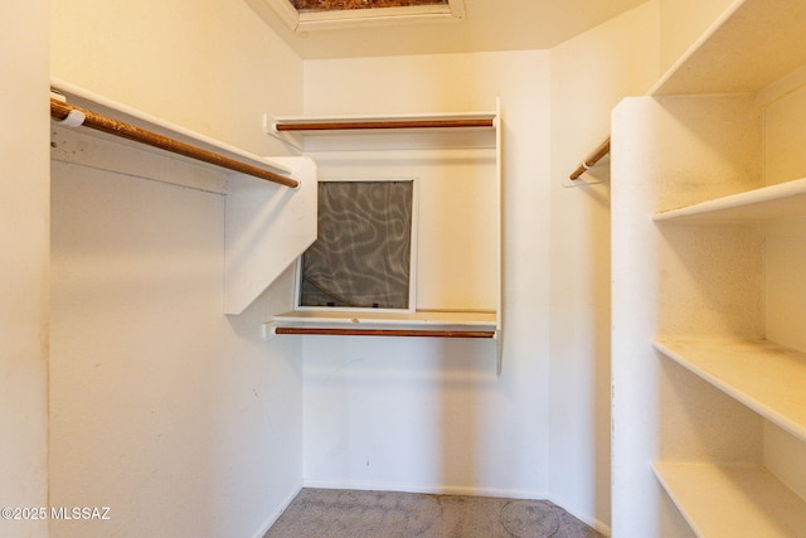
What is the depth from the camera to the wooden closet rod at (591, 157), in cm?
145.7
